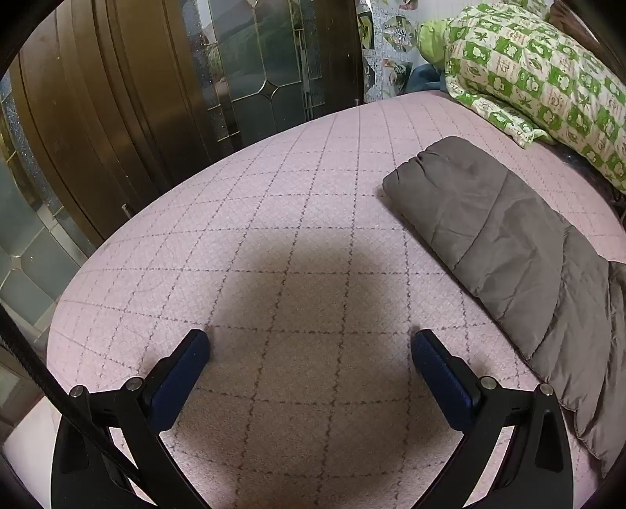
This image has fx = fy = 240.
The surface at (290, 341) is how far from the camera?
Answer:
Close to 0.114 metres.
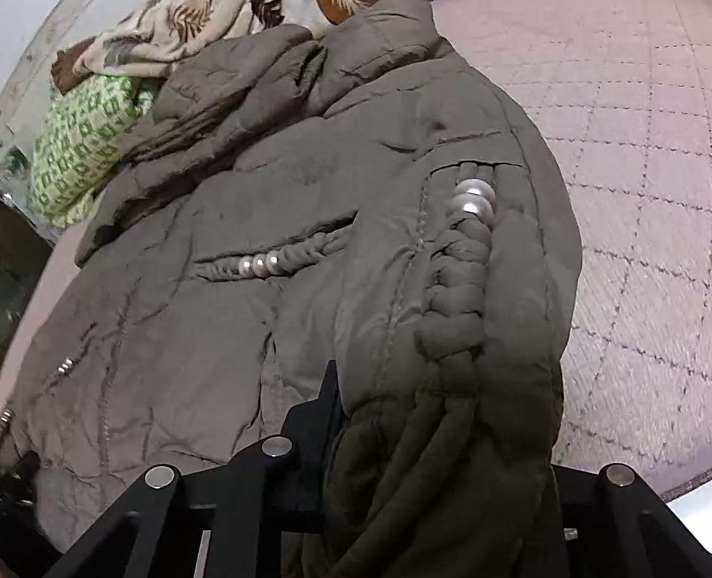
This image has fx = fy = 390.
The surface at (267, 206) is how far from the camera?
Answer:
Close to 0.213 metres.
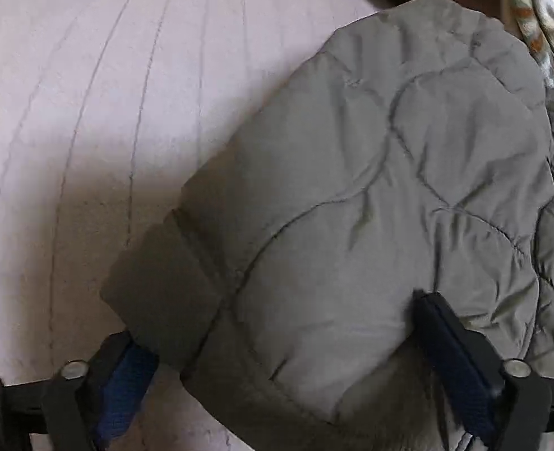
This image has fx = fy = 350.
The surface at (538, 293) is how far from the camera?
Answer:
Close to 0.117 metres.
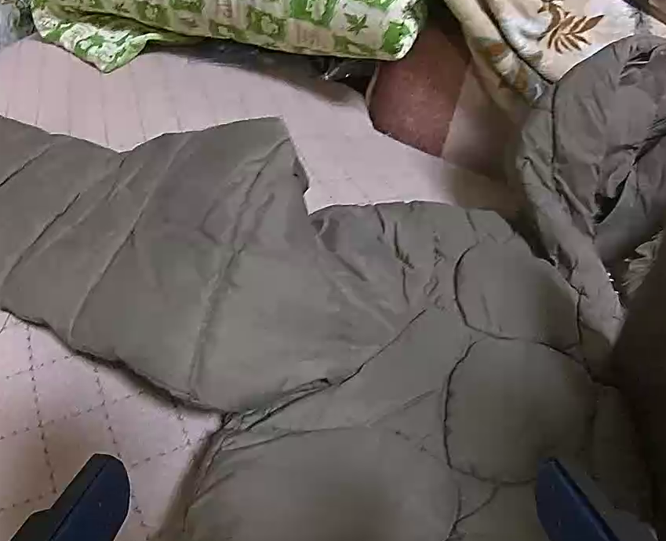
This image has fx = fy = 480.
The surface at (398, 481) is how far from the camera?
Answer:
Close to 0.184 metres.
